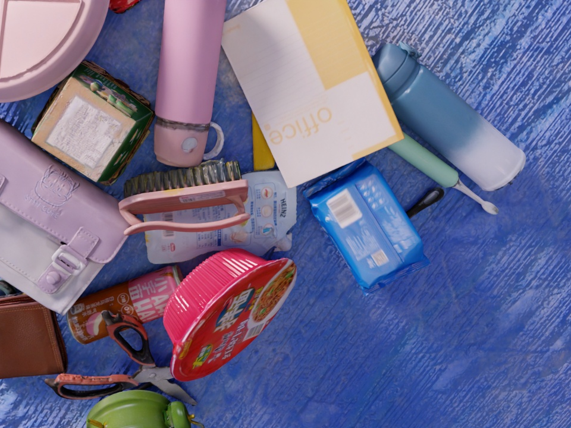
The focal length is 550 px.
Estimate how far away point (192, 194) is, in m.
0.581
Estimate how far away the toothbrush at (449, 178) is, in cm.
68.2
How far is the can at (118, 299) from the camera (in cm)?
68.2
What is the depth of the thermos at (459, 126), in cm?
64.6
